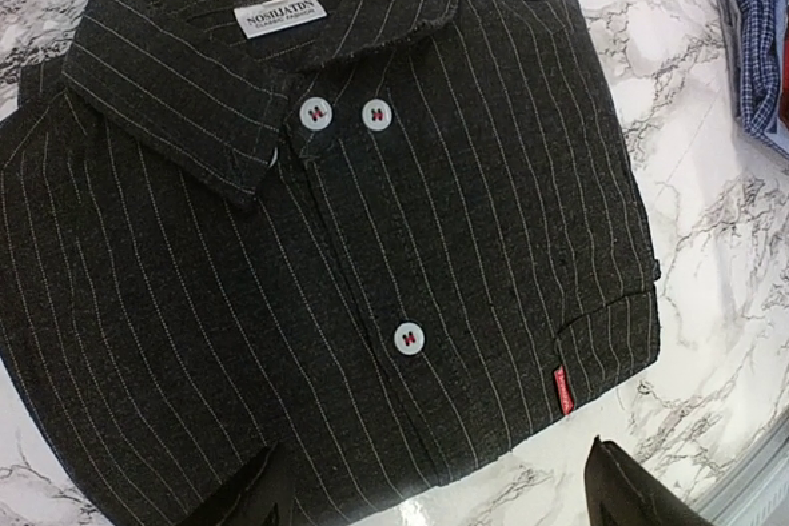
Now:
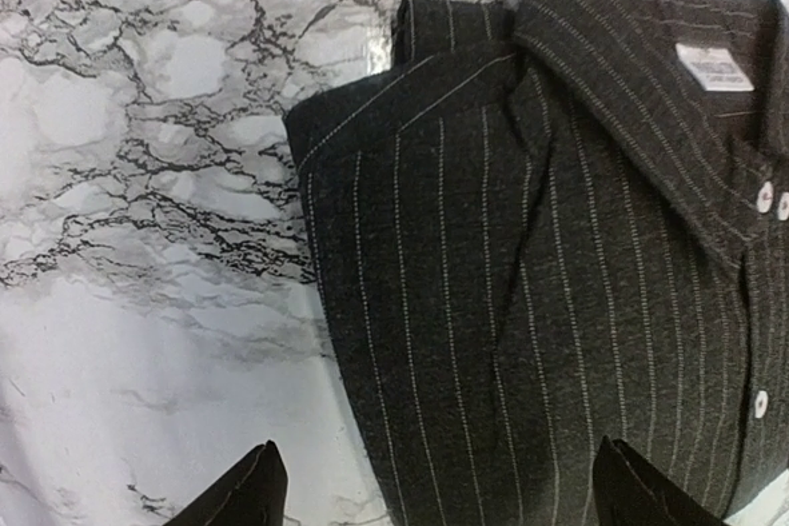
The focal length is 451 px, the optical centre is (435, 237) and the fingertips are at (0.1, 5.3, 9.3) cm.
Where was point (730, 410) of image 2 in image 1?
[347, 347]
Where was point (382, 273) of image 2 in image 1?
out of view
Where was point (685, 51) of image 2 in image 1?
[245, 11]
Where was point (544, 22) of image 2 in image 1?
[72, 55]
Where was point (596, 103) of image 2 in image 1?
[98, 100]
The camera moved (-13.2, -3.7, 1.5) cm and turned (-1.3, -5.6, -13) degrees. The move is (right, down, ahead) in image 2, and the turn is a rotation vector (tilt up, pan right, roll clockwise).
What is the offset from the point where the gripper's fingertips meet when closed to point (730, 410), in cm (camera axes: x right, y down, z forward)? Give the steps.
Match in image 1: (347, 347)
Lens distortion: too large to triangulate
Depth ≈ 13.4 cm
Right of the camera ≈ 10.9 cm
Down from the camera ≈ 6.4 cm
Offset = (right, down, depth) - fingertips = (10.9, 6.4, 13.4) - (0.1, 5.3, 9.3) = (10.8, 1.1, 4.1) cm
Between the fingers? no
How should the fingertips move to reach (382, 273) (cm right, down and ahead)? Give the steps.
Match in image 1: out of view, so can't triangulate
Depth ≈ 11.0 cm
Right of the camera = (x - centre x) × depth / focal length = (382 - 435) × 11.0 / 451 = -1.3 cm
Down from the camera = (y - centre y) × depth / focal length = (273 - 237) × 11.0 / 451 = 0.9 cm
Offset = (right, down, depth) - fingertips = (-1.3, 0.9, 11.0) - (0.1, 5.3, 9.3) = (-1.4, -4.4, 1.7) cm
Between the fingers? no
